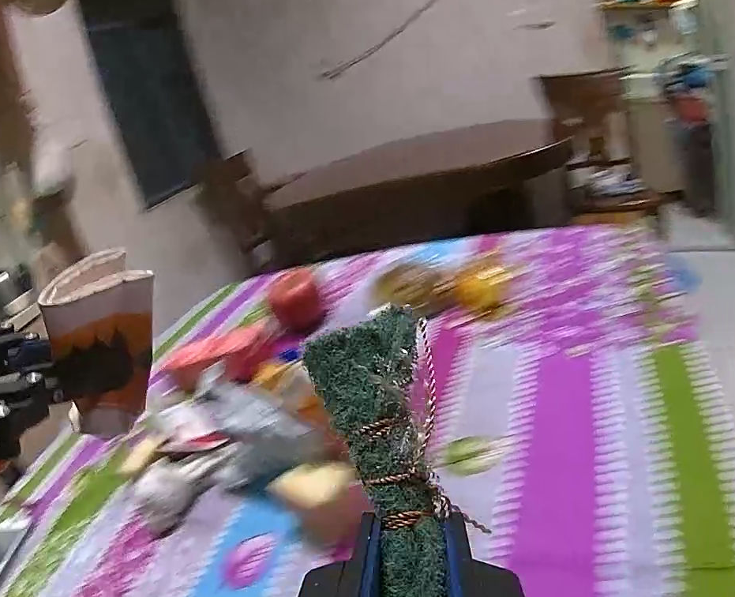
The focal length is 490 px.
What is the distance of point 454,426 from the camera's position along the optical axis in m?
0.346

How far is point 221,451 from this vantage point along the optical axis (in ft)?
1.270

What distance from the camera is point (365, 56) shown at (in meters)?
2.305

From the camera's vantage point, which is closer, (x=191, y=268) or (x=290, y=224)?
(x=290, y=224)

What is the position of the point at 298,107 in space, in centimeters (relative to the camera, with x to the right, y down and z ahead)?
(-39.1, -106.7, 253.0)

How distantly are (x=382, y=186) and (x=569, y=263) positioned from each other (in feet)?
2.832

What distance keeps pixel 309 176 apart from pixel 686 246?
6.434 feet

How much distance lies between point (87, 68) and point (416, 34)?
1.509 meters

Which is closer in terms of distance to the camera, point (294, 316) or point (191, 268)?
point (294, 316)

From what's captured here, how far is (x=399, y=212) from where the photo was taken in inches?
54.64

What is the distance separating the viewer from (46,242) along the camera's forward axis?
1549 mm

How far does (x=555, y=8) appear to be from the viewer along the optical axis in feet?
6.240

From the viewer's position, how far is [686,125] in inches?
94.38

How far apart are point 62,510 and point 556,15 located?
249.7cm

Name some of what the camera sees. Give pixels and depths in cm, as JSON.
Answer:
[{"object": "red apple", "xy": [294, 301], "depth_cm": 57.5}, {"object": "dark wooden table", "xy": [413, 170], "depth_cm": 139.8}]

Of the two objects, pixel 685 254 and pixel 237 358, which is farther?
pixel 685 254

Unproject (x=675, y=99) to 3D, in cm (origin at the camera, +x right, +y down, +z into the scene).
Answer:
(181.9, -135.3, 240.1)

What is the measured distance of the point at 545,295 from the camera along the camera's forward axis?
0.498 m
